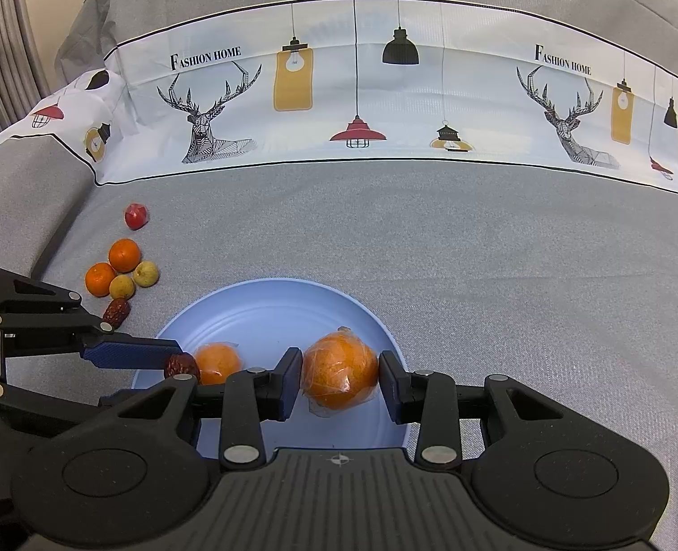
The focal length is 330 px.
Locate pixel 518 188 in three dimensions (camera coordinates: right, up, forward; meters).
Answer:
(0.232, 0.114, 0.381)

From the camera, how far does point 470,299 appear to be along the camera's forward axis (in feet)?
0.906

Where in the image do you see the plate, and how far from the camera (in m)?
[262,304], 0.276 m

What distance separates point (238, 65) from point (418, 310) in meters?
0.489

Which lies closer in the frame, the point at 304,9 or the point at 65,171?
the point at 65,171

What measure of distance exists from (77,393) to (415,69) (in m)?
0.609

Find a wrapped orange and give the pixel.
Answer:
(217,361)

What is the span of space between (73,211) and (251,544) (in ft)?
1.815

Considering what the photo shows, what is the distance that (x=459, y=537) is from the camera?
3.6 centimetres

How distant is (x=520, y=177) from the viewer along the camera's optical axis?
398mm

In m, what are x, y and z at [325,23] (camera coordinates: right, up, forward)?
(-0.022, 0.402, 0.423)

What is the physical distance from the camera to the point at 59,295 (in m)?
0.133

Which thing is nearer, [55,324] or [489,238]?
[55,324]

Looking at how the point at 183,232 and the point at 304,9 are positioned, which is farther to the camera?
the point at 304,9

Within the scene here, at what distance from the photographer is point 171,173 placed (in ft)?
1.506

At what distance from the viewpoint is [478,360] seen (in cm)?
23.7

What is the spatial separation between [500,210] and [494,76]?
27.9 cm

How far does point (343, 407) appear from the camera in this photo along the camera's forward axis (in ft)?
0.448

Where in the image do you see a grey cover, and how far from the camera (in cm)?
[479,255], 31.0 cm

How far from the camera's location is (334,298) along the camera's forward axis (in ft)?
0.860
